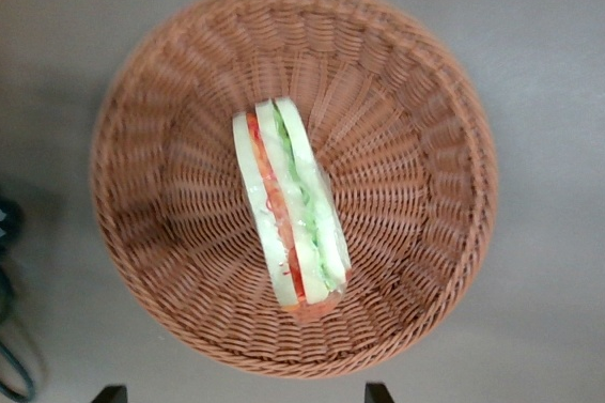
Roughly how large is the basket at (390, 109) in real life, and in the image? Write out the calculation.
True size ≈ 28.9 cm
Edge pixels: (197, 2), (393, 355)
Size in pixels = √((393 − 197)² + (355 − 2)²) = 404 px
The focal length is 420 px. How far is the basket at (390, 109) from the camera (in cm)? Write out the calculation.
Depth = focal length × true size ÷ size in pixels = 420 × 28.9 ÷ 404 = 30.0 cm
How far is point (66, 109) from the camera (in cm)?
34.4
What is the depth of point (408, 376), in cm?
39.6
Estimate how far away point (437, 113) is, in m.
0.29
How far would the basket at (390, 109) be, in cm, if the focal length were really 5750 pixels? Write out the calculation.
Depth = focal length × true size ÷ size in pixels = 5750 × 28.9 ÷ 404 = 411.3 cm
